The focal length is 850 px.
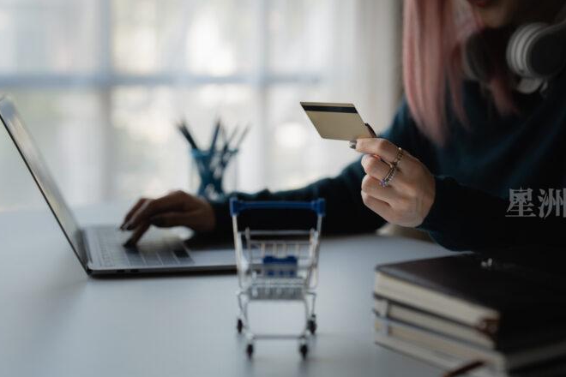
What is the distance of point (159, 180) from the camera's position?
10.1 feet

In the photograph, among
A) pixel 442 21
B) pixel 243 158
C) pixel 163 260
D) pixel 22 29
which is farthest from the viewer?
pixel 243 158

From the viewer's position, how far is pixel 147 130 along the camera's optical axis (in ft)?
10.0

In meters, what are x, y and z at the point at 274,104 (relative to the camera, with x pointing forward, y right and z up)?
(3.33, -0.03, 0.33)

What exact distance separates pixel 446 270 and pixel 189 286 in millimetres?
400

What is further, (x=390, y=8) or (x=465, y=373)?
(x=390, y=8)

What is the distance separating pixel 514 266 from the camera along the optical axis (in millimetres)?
838

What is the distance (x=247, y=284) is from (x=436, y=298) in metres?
0.18

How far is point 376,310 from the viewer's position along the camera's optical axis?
84cm

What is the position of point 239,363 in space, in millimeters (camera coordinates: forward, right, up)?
(809, -41, -166)

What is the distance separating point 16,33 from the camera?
2705 mm

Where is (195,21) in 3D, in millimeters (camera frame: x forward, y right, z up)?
(3049, -314, 596)

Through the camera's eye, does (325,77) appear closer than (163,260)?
No

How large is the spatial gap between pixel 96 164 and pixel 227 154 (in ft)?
4.74

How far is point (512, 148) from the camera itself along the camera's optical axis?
1.43 m

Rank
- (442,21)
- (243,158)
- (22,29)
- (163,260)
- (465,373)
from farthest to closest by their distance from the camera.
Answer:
(243,158)
(22,29)
(442,21)
(163,260)
(465,373)

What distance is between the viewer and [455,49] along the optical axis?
1.55m

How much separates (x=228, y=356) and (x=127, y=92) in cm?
228

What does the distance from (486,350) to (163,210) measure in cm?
74

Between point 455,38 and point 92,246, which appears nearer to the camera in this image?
point 92,246

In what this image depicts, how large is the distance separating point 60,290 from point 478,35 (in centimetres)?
87

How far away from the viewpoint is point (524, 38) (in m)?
1.32

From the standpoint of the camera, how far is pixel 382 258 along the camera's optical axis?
128 centimetres
